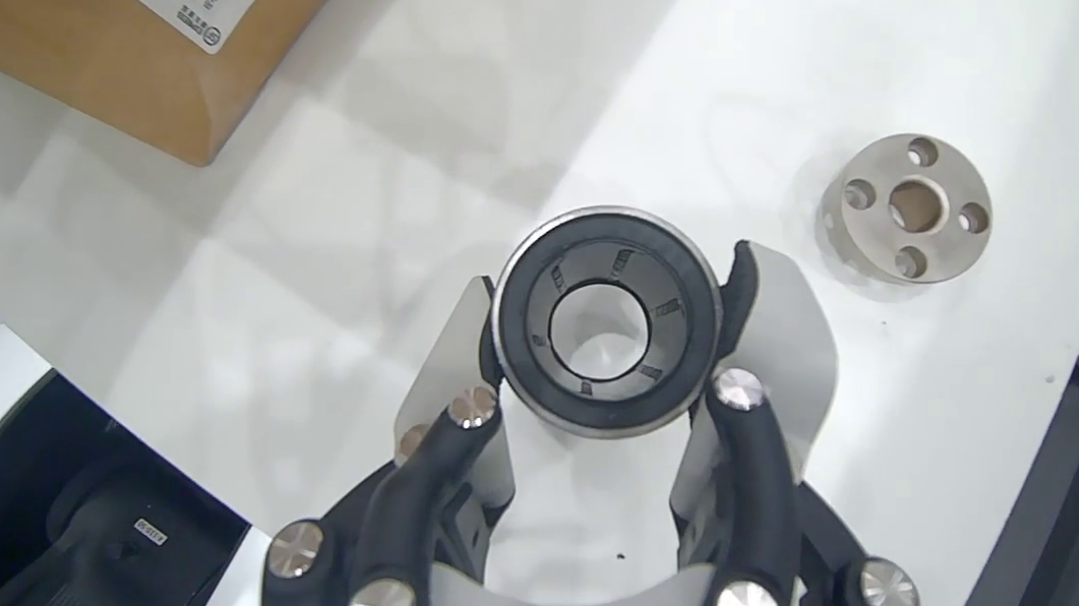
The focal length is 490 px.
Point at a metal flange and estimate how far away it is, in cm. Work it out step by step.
Position in the image: (906, 206)
Edges: (907, 134), (907, 282)
Span in pixels = 282 - 134 = 148 px
Physical span ≈ 5.5 cm
Depth = focal length × physical span / span in pixels = 490 × 5.5 / 148 = 18.2 cm
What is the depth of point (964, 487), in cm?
17.8
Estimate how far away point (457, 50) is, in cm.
21.3
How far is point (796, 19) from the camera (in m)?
0.207
